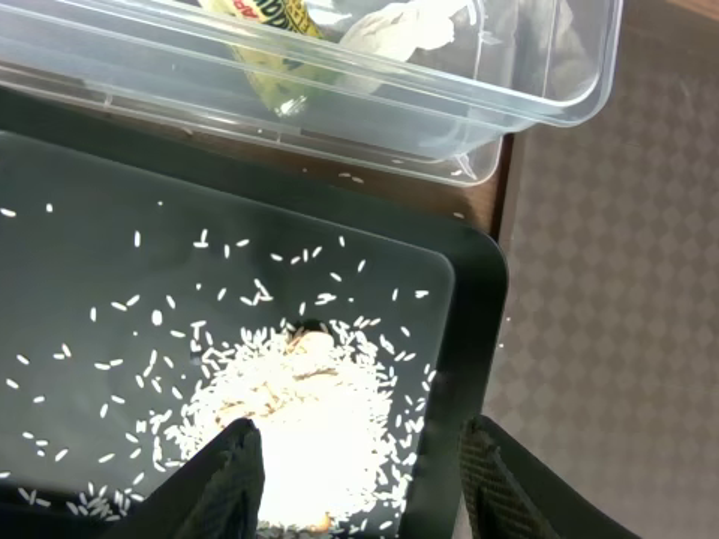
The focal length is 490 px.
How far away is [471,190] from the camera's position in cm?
27.8

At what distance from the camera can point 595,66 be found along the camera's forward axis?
18.2 cm

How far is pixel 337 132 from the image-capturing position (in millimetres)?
246

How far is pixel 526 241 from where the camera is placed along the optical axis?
0.285 meters

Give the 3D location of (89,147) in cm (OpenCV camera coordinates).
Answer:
(-12.8, -5.8, 22.7)

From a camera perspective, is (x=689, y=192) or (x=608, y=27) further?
(x=689, y=192)

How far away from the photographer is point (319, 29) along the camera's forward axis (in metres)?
0.254

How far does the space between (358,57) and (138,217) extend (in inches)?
5.47

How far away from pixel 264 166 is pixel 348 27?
0.101 meters

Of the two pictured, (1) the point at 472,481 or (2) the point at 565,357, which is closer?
(1) the point at 472,481

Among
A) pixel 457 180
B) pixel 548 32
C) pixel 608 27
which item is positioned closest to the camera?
pixel 608 27

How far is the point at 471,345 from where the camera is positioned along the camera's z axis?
0.255 m

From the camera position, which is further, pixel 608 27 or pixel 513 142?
pixel 513 142

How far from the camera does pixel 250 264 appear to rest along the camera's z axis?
0.811 feet

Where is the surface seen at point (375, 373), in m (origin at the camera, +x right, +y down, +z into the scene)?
(0.008, 0.055, 0.260)

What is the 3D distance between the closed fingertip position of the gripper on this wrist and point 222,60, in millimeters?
150

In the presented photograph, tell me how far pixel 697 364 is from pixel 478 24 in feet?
0.820

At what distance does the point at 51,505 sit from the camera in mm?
222

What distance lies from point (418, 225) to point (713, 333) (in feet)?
0.719

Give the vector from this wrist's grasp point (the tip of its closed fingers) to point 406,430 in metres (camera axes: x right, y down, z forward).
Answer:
(0.027, 0.053, 0.168)

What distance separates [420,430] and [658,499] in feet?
0.533

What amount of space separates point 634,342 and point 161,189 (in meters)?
0.286

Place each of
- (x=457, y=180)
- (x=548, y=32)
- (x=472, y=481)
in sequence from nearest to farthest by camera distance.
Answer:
(x=472, y=481)
(x=548, y=32)
(x=457, y=180)

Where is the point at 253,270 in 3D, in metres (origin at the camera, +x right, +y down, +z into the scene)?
(-0.054, 0.000, 0.247)

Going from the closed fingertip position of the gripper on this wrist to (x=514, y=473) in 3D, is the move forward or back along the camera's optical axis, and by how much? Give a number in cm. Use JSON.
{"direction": "back", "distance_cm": 2.6}

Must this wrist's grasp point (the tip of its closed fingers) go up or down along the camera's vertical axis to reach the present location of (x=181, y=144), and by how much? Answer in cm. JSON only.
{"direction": "up", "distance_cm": 8.9}

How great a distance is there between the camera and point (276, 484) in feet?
0.788
